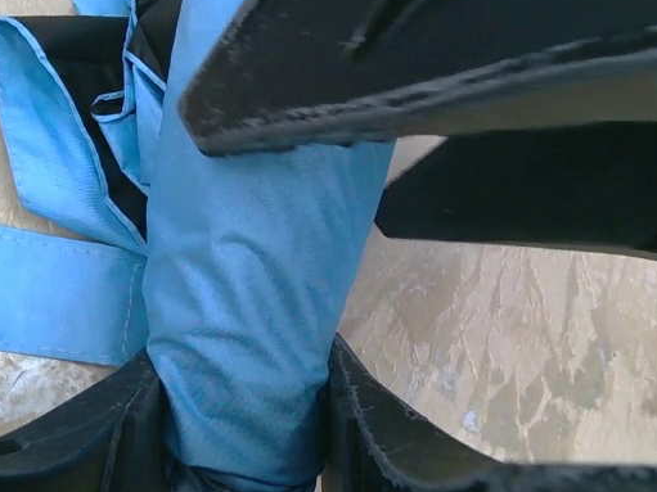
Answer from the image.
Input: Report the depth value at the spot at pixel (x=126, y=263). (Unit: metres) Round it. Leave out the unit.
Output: 0.14
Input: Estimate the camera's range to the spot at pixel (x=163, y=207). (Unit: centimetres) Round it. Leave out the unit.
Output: 11
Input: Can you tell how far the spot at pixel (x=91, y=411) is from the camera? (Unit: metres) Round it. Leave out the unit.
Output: 0.09
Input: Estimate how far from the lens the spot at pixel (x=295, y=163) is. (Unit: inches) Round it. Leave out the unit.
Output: 4
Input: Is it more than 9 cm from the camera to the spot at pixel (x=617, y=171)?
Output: yes
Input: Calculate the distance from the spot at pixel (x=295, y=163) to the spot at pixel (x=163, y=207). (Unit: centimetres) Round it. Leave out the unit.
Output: 3
